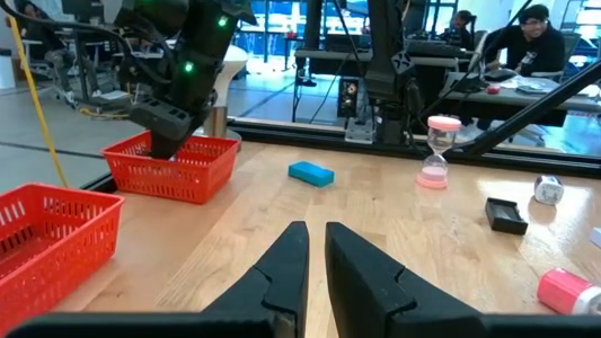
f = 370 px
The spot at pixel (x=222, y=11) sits 14.8 in from the camera.
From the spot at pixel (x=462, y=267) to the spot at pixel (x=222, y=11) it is 13.9 in.
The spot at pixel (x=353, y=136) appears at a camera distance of 27.7 in.
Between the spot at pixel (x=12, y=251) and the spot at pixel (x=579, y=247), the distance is 22.8 in.
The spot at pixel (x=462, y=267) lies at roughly 14.3 in from the camera.
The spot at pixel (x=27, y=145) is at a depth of 112.7 in.
